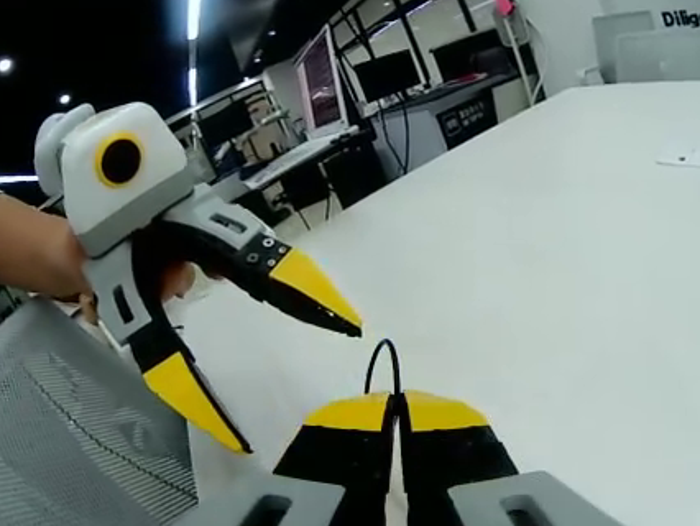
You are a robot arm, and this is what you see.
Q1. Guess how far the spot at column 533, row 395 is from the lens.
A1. Looks like 17.1 cm.

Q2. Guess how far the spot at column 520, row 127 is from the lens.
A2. Looks like 64.8 cm.

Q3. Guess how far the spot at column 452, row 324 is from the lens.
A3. Looks like 25.7 cm.

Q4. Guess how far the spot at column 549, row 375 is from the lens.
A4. Looks like 17.5 cm.

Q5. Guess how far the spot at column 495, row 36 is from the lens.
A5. Looks like 242.0 cm.

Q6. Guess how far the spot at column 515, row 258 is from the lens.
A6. Looks like 28.8 cm.

